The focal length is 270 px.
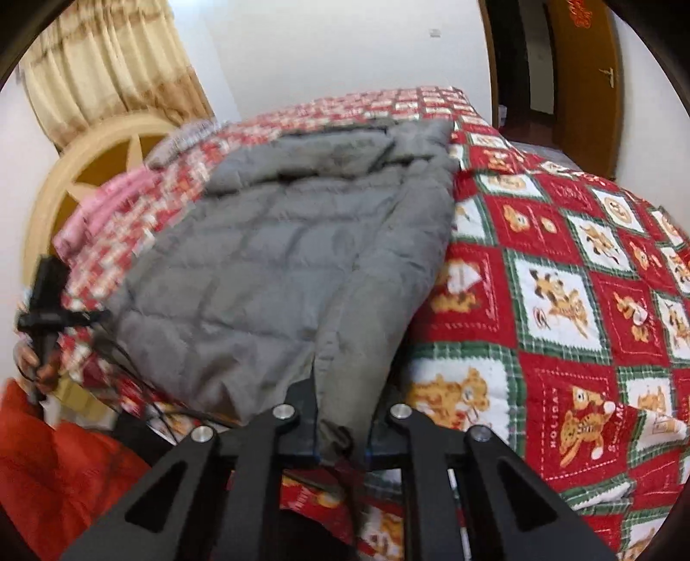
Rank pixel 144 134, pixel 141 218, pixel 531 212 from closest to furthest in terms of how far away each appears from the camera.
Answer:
pixel 531 212 < pixel 141 218 < pixel 144 134

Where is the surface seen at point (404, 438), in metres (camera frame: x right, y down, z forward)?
(0.018, 0.039, 0.063)

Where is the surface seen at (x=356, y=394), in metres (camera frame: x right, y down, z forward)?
(0.006, 0.030, 0.075)

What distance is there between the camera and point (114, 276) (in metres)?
0.380

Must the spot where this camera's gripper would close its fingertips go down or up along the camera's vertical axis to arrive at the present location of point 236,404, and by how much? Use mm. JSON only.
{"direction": "down", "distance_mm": 42}

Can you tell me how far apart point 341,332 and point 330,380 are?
21 mm

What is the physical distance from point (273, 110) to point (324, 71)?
25.30 inches

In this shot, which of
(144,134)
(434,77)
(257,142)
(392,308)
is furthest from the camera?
(434,77)

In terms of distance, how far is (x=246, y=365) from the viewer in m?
0.184

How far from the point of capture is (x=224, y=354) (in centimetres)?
19.4

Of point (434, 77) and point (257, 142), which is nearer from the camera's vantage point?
point (257, 142)

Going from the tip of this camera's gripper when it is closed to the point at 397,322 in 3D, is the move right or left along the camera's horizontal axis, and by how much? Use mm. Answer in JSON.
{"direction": "right", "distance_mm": 22}

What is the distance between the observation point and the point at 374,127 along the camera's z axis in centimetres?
41.7

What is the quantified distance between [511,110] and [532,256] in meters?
3.820

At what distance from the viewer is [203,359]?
0.640 ft

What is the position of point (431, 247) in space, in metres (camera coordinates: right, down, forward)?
(0.049, -0.025, 0.130)

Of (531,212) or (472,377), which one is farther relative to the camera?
(531,212)

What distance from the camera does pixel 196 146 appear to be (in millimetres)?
1252

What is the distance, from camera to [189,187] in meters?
0.605

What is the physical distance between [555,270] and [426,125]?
1.131 feet

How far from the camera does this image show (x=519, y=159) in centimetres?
38.3

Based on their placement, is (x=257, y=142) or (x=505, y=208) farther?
(x=257, y=142)

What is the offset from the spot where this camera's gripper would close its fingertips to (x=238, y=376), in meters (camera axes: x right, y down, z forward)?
(-0.073, 0.023, 0.051)

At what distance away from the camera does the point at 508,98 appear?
2.136m

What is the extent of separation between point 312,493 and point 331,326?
4.97 inches

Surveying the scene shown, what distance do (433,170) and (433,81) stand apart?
219.6cm

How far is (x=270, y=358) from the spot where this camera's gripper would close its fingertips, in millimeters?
73
